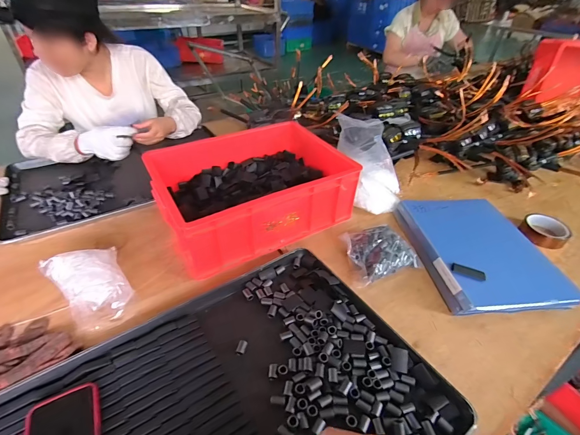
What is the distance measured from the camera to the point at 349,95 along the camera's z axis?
1.230 m

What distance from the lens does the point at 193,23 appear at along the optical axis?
2.229m

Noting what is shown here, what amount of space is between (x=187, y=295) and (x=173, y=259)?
0.358 ft

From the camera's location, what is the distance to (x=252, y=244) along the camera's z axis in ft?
2.034

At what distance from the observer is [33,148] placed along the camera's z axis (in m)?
0.877

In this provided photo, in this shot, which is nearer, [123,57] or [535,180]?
[535,180]

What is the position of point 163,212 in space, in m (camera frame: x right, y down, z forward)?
(-0.236, -0.010, 0.580)

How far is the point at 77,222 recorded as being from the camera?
0.710 m

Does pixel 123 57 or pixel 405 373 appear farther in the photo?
pixel 123 57

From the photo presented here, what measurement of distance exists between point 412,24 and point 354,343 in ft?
7.136

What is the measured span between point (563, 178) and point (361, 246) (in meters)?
0.781

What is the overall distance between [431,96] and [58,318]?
4.604 feet

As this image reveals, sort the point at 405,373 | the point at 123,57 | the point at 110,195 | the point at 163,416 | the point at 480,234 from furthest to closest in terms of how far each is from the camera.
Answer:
the point at 123,57 > the point at 110,195 > the point at 480,234 > the point at 405,373 > the point at 163,416

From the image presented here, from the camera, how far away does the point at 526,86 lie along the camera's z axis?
4.281 feet

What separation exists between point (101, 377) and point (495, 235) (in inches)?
30.18

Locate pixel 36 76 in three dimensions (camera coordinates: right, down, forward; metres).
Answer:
(-0.754, -0.419, 0.921)

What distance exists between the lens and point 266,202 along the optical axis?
588mm

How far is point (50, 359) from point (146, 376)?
0.149 meters

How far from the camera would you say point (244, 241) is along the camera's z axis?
23.63 inches

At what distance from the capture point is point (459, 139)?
2.952 ft

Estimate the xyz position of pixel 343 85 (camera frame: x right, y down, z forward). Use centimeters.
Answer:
(25.9, -64.0, 150.1)

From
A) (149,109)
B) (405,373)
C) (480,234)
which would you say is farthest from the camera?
(149,109)
